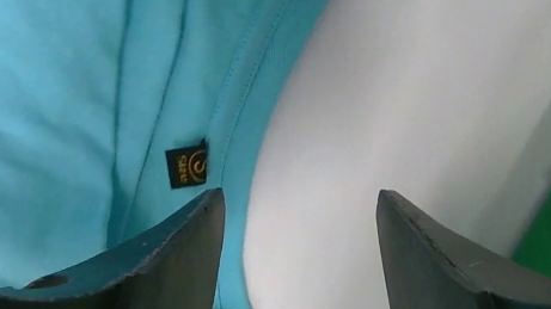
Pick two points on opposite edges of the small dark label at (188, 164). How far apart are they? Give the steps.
Actual size: about 1.6 cm
Opposite edges: (167, 168), (205, 162)
Apparent size = sqrt((205 - 167)^2 + (168 - 162)^2) = 38 px
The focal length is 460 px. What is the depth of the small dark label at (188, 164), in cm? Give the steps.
Depth = focal length * actual size / apparent size = 460 * 1.6 / 38 = 19.4 cm
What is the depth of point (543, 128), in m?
0.222
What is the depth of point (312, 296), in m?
0.232
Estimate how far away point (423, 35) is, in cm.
19.9
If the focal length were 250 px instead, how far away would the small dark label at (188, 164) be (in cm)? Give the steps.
Depth = focal length * actual size / apparent size = 250 * 1.6 / 38 = 10.5 cm
